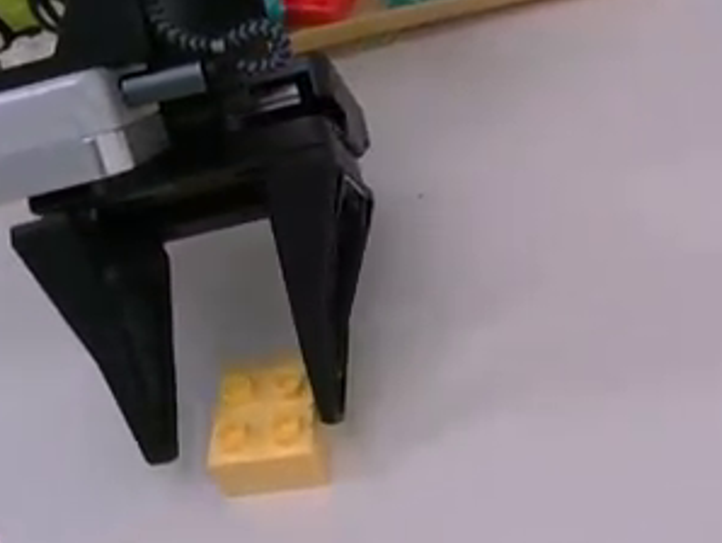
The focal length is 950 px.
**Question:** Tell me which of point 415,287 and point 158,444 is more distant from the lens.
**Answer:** Point 415,287

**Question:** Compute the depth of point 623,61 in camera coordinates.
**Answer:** About 387 millimeters

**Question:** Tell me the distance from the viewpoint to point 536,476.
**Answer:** About 275 millimeters

